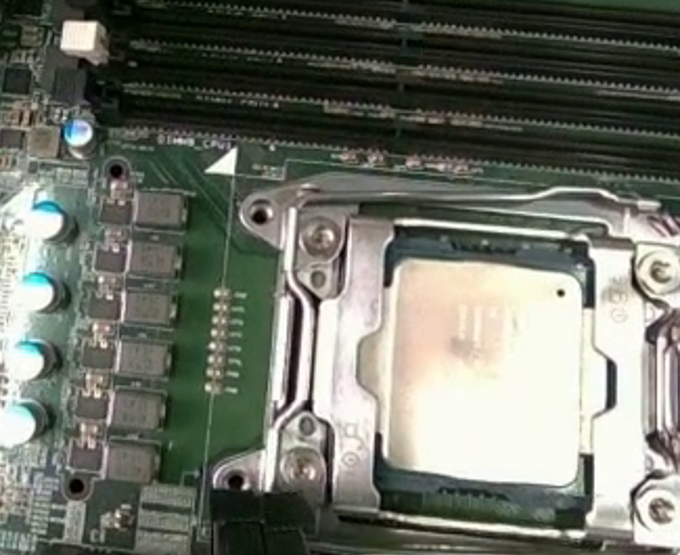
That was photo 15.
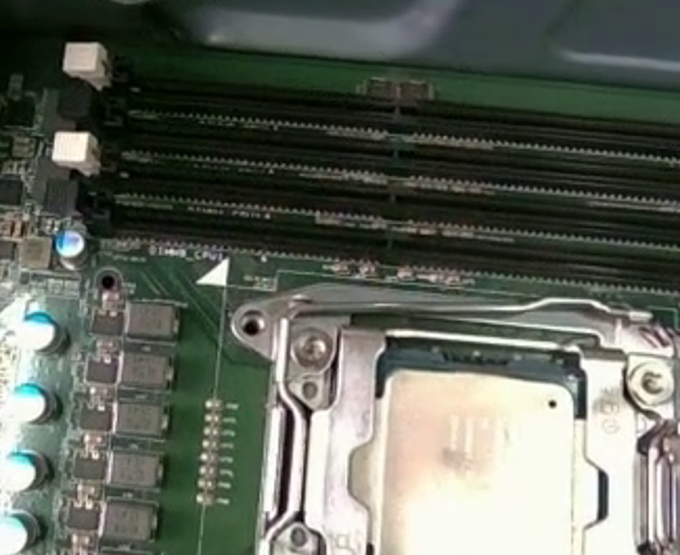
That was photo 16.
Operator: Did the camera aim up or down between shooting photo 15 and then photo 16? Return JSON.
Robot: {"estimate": "up"}
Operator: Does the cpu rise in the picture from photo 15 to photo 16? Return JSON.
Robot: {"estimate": "no"}
